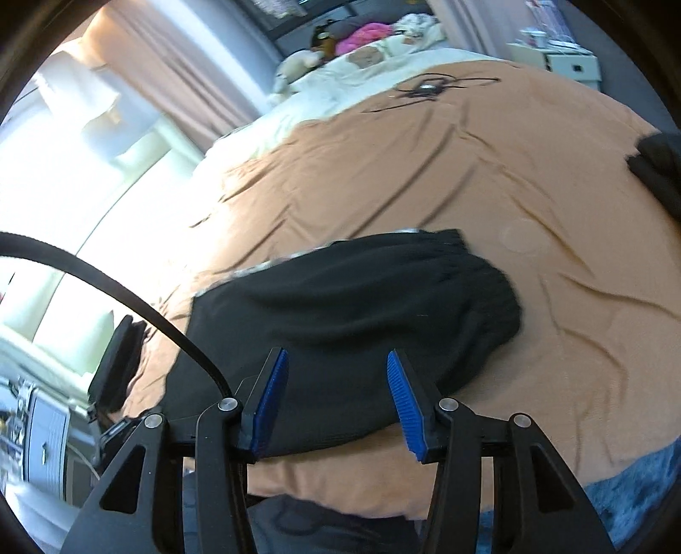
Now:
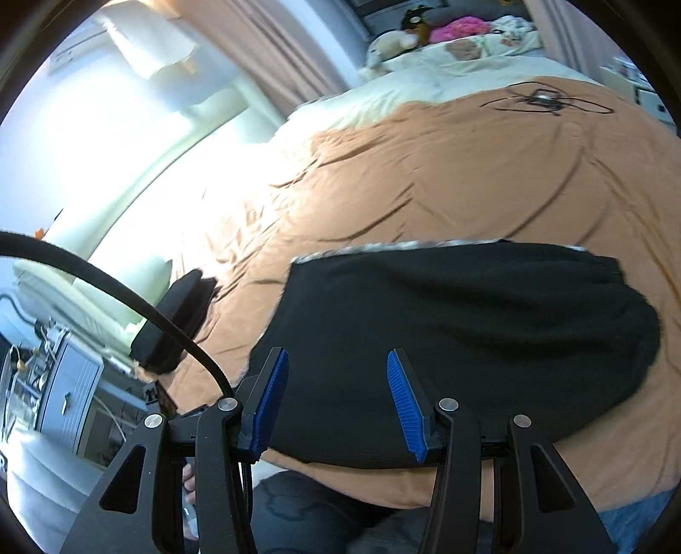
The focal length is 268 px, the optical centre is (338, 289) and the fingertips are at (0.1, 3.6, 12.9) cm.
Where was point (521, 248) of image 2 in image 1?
[347, 245]
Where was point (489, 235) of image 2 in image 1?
[337, 238]
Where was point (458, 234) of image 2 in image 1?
[309, 244]
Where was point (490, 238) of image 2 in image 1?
[328, 242]
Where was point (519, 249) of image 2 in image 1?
[345, 247]
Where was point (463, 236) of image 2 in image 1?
[311, 246]
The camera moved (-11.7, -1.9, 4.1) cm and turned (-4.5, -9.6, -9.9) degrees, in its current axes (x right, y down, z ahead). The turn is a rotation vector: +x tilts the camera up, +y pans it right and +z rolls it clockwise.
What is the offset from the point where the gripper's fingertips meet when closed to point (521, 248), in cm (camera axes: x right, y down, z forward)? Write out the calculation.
In image 1: (347, 245)
Lens distortion: too large to triangulate
Depth by eye ~ 23.0 cm
Right of the camera ~ 19.2 cm
Down from the camera ~ -4.3 cm
From the fingertips = (right, down, depth) - fingertips = (19.2, -4.3, 23.0) - (0.1, 3.6, 12.9) = (19.1, -7.9, 10.1) cm
Would the fingertips close on that exact spot? no
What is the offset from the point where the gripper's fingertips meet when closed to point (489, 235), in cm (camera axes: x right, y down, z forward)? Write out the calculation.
In image 1: (337, 238)
Lens distortion: too large to triangulate
Depth by eye ~ 28.9 cm
Right of the camera ~ 18.8 cm
Down from the camera ~ -6.7 cm
From the fingertips = (right, down, depth) - fingertips = (18.8, -6.7, 28.9) - (0.1, 3.6, 12.9) = (18.7, -10.3, 16.0) cm
Would the fingertips close on that exact spot? no
